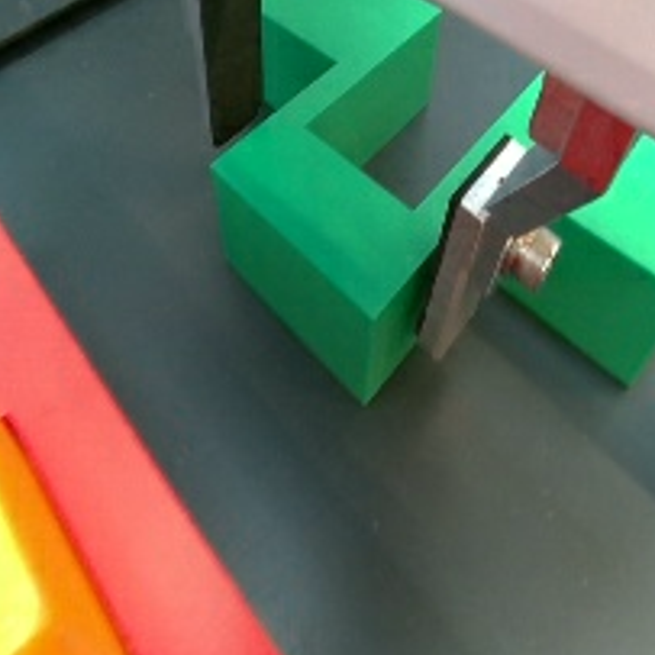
(1) The spot at (479, 517) — depth in metres?
Solution: About 0.127 m
(2) How far off is the spot at (514, 485) from whoever took this picture in metres?
Solution: About 0.131 m
(3) Distance of the spot at (401, 417) relative to the spot at (479, 517) in metres?
Solution: About 0.027 m
